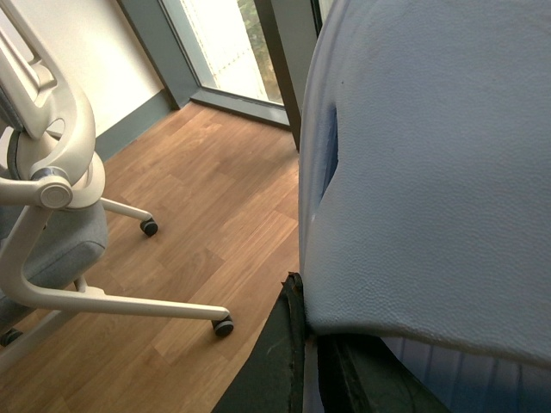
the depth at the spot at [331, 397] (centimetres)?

About 7cm.

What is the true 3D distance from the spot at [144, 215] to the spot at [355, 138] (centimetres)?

About 110cm.

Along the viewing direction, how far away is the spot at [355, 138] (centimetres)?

About 8cm.

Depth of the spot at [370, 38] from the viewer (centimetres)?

About 8cm.

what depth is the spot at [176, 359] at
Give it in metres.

About 0.83m.

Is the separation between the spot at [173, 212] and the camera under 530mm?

No.

